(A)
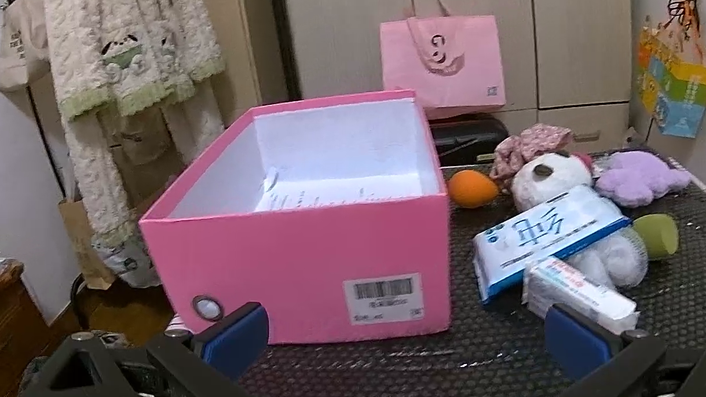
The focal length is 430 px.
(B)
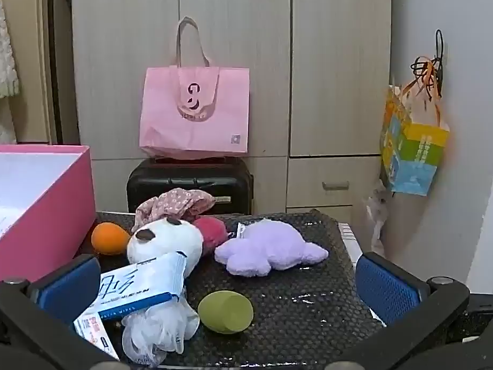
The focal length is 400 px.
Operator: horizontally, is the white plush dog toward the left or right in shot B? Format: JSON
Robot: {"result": "left"}
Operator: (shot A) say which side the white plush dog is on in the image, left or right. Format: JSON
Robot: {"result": "right"}
